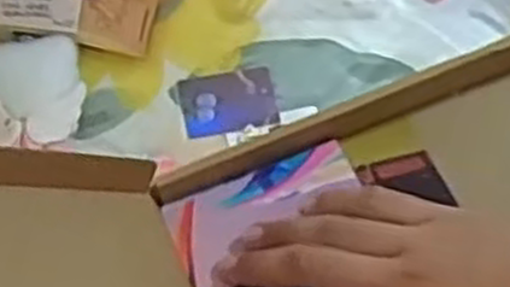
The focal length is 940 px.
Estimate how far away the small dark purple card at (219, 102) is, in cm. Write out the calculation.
Edges: (180, 109), (276, 92)
Real size ≈ 8.9 cm
Size in pixels = √((276 - 180)² + (109 - 92)²) = 97 px
Distance = focal length × real size / size in pixels = 940 × 8.9 / 97 = 86.2 cm
